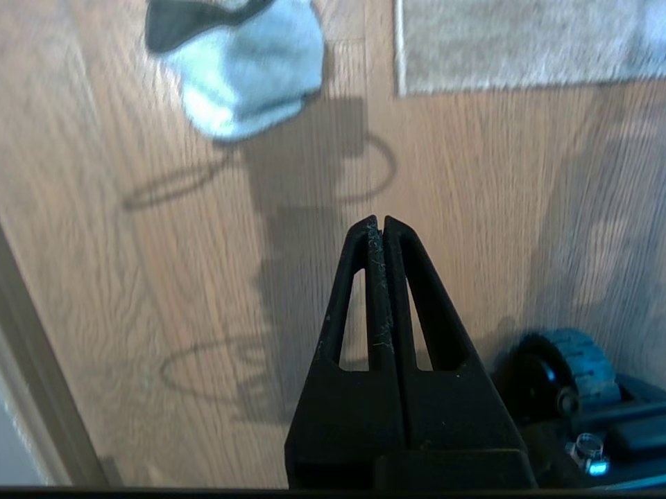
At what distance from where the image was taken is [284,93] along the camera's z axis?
0.39 m

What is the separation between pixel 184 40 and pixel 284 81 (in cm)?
8.4

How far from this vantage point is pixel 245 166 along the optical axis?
0.46 m

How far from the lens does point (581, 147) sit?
507 millimetres

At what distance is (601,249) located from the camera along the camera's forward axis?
56.8 cm

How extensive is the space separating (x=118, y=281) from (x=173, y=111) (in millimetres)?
192

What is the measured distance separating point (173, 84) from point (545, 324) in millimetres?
537

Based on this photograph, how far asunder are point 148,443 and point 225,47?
49.3cm

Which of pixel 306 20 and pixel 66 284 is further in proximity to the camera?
pixel 66 284

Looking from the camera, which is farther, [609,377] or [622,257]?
[622,257]

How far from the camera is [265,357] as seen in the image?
559mm

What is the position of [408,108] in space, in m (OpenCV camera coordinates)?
(0.078, -0.144, 0.462)

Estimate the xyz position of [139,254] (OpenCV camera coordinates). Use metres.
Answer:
(-0.204, 0.006, 0.481)

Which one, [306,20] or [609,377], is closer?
[306,20]

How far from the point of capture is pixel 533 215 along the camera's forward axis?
0.53 metres

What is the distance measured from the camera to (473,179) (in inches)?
19.86

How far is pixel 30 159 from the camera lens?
16.74 inches

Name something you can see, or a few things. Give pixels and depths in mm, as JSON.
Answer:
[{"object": "cloth", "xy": [243, 76], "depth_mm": 379}]
